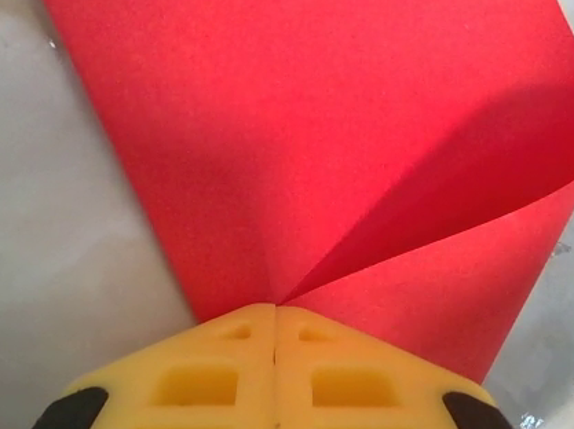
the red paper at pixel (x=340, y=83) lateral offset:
1.1 centimeters to the right.
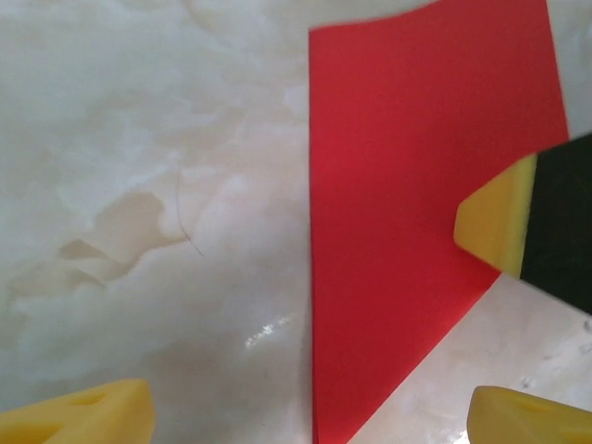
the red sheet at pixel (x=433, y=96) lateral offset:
5.8 centimeters to the right.
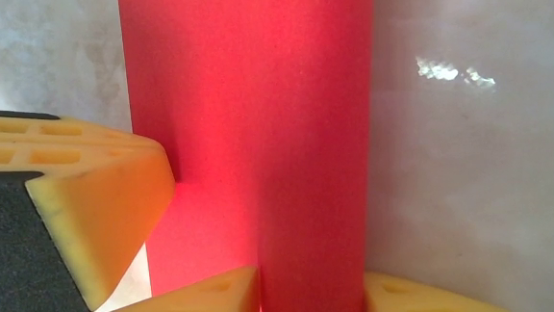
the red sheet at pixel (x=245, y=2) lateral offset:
1.5 centimeters to the left.
